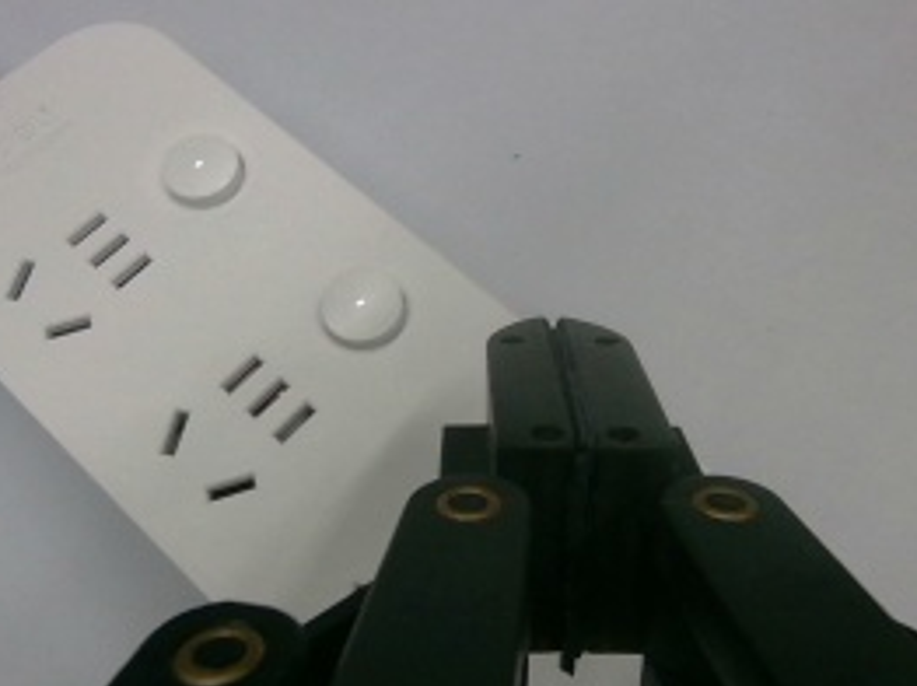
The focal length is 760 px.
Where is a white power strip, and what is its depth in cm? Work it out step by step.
Location: (218, 323)
Edges: (66, 449), (305, 151)
Span in the image = sqrt((305 - 66)^2 + (449 - 151)^2) = 382 px
Actual span ≈ 6.7 cm
Depth = focal length * actual span / span in the image = 760 * 6.7 / 382 = 13.3 cm
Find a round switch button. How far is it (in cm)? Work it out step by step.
Location: (197, 166)
Edges: (162, 171), (243, 171)
Span in the image = 243 - 162 = 81 px
Actual span ≈ 1.5 cm
Depth = focal length * actual span / span in the image = 760 * 1.5 / 81 = 14.1 cm
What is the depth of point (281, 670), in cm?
5.9
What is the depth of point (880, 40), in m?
0.19
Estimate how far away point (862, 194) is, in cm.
17.8
